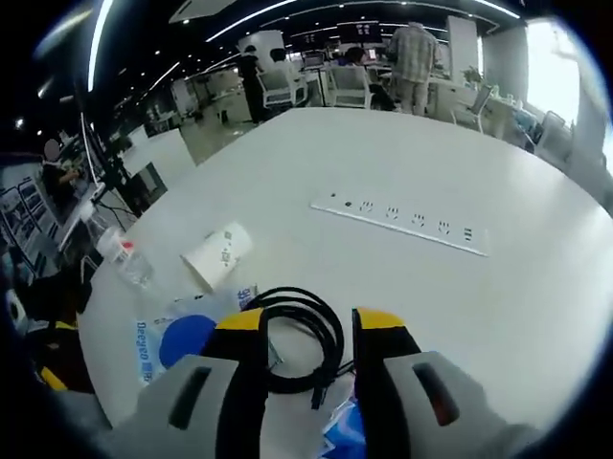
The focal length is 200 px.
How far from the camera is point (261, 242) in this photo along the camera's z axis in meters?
0.313

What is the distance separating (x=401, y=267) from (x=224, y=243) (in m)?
0.242

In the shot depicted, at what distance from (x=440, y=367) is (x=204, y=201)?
19.55 inches

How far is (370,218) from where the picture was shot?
31.1 cm

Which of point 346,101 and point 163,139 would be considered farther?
point 346,101

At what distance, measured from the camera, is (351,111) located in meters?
0.753

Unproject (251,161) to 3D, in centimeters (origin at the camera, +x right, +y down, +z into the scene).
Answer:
(-16.3, -18.1, 53.1)

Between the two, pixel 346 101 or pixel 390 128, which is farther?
pixel 346 101

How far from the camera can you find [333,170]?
0.424m

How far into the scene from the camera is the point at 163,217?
42.4 cm

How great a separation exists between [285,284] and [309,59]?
3558mm

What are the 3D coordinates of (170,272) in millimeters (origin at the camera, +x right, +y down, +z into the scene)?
(-250, 84, 296)

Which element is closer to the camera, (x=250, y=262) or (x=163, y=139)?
(x=250, y=262)

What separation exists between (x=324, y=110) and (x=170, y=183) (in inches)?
62.83

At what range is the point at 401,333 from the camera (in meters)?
0.076

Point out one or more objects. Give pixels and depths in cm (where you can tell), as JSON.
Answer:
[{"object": "white power strip", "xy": [403, 222], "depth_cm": 29.4}, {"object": "pack", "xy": [184, 338], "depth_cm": 18.1}, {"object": "cable", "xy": [305, 338]}, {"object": "cup", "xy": [218, 255]}, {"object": "bottle", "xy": [125, 262]}]

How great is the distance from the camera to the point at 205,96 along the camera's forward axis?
155.24 inches

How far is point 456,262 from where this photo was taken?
0.742 ft
